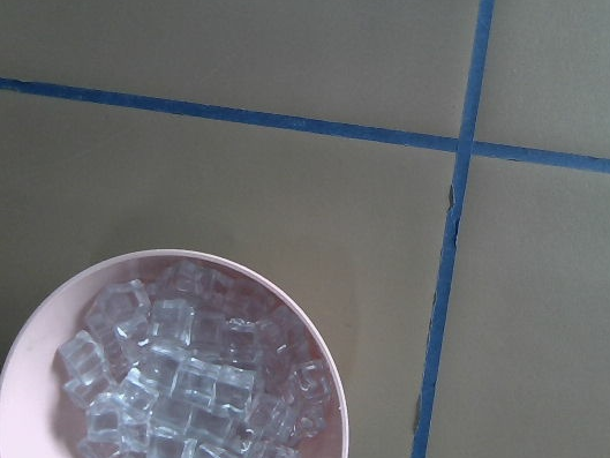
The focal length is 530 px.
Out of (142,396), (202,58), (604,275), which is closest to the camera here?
(142,396)

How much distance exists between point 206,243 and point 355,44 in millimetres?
184

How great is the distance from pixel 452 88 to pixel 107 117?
258 millimetres

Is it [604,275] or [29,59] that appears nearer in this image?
[604,275]

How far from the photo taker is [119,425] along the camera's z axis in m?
0.343

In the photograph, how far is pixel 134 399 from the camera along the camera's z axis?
34.0 centimetres

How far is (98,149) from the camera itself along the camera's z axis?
41.1cm

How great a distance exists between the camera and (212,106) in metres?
0.399

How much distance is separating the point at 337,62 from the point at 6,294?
1.007ft

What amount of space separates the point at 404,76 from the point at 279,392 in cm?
23.5

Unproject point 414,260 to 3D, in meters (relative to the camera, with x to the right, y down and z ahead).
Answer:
(0.079, 0.022, 0.382)

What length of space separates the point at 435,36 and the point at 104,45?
249mm

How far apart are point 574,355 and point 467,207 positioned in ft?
0.422

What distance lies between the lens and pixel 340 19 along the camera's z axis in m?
0.387

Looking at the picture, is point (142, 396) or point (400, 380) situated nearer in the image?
point (142, 396)

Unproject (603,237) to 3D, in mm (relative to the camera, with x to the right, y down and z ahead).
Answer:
(210, 6, 366)

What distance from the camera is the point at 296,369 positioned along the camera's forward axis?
0.343m

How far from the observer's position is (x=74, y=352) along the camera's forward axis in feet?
1.158

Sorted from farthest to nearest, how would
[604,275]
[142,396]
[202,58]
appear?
[202,58] → [604,275] → [142,396]

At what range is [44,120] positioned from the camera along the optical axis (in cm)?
41.6

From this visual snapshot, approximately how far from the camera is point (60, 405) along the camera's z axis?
360mm

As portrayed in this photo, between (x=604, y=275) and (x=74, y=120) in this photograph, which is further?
(x=74, y=120)

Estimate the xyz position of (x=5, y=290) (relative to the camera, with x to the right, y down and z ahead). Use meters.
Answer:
(-0.229, 0.047, 0.421)
